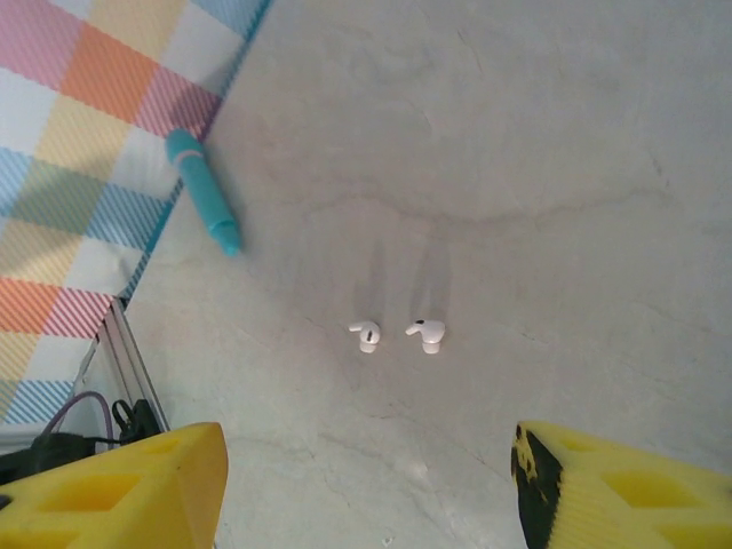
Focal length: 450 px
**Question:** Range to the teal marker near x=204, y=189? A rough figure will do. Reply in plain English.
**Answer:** The camera sees the teal marker near x=204, y=189 at a depth of 52 cm.

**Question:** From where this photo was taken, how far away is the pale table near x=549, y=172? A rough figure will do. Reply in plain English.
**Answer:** The depth of the pale table near x=549, y=172 is 28 cm.

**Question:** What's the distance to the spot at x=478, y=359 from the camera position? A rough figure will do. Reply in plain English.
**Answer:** The spot at x=478, y=359 sits 29 cm from the camera.

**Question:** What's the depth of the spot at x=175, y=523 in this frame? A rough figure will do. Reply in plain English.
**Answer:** The spot at x=175, y=523 appears at a camera distance of 7 cm.

